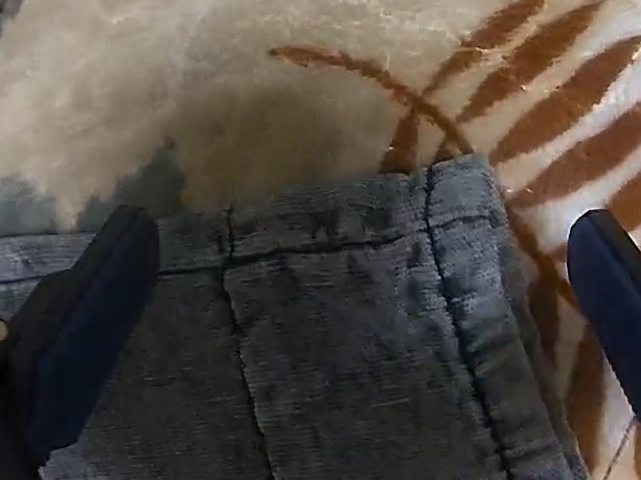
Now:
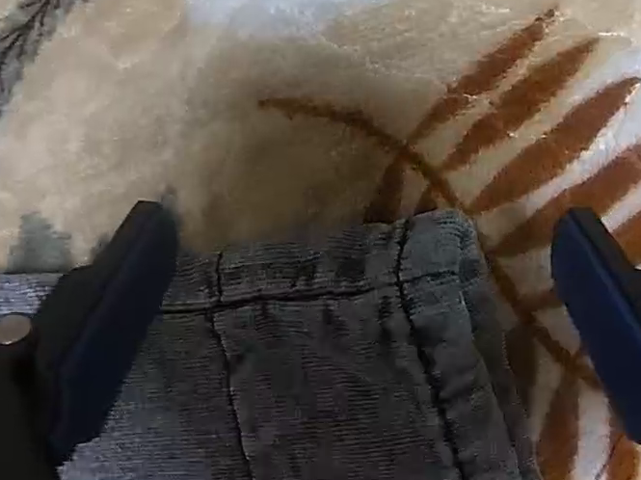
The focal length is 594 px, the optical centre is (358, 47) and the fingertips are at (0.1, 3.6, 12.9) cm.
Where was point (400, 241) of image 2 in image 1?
[426, 186]
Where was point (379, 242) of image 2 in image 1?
[402, 190]
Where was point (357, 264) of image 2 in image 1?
[380, 212]
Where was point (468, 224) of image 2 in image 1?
[491, 171]
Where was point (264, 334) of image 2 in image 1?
[280, 292]
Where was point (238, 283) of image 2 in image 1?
[252, 237]
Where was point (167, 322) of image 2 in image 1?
[169, 284]
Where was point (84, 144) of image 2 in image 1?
[72, 99]
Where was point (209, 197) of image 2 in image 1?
[214, 149]
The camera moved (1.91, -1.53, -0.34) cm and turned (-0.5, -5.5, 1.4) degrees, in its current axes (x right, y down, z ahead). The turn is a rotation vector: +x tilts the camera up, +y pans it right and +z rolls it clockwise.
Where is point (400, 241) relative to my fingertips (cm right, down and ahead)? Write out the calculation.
In image 1: (426, 186)
Lens distortion: small
Corrected for the turn = (426, 186) rotated by (0.5, 5.5, -1.4) degrees = (488, 180)
Shift in x = 488 - 400 = 88 px
Pixels from centre = 488 - 358 = 130 px
Depth = (focal length * move right - pixels from centre * move ahead) / shift = (594 * 1.91 - 130 * (-0.34)) / 88 = (1134.54 - (-44.2)) / 88 = 1178.74 / 88 = 13.4 cm
Right of the camera ~ 1.0 cm
Down from the camera ~ 4.5 cm
From the fingertips = (right, down, depth) - fingertips = (1.0, 4.5, 13.4) - (0.1, 3.6, 12.9) = (0.9, 0.9, 0.5) cm
Would the fingertips close on that exact spot? yes
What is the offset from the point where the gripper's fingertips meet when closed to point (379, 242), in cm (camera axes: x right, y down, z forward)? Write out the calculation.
In image 1: (402, 190)
Lens distortion: small
Corrected for the turn = (402, 190) rotated by (0.5, 5.5, -1.4) degrees = (463, 184)
Shift in x = 463 - 379 = 84 px
Pixels from centre = 463 - 358 = 105 px
Depth = (focal length * move right - pixels from centre * move ahead) / shift = (594 * 1.91 - 105 * (-0.34)) / 84 = (1134.54 - (-35.7)) / 84 = 1170.24 / 84 = 13.9 cm
Right of the camera = (x - centre x) * depth / focal length = (379 - 358) * 13.9 / 594 = 0.5 cm
Down from the camera = (y - centre y) * depth / focal length = (242 - 47) * 13.9 / 594 = 4.6 cm
From the fingertips = (right, down, depth) - fingertips = (0.5, 4.6, 13.9) - (0.1, 3.6, 12.9) = (0.4, 1.0, 1.0) cm
Would the fingertips close on that exact spot? maybe
